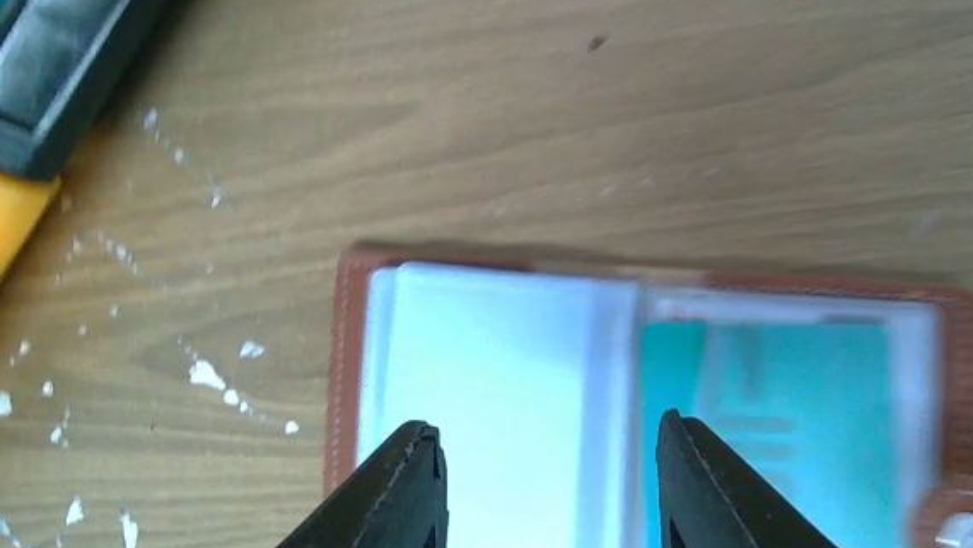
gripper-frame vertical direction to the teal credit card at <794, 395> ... Down
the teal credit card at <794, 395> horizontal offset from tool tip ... Right 54 millimetres
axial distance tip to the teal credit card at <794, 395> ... 44 millimetres
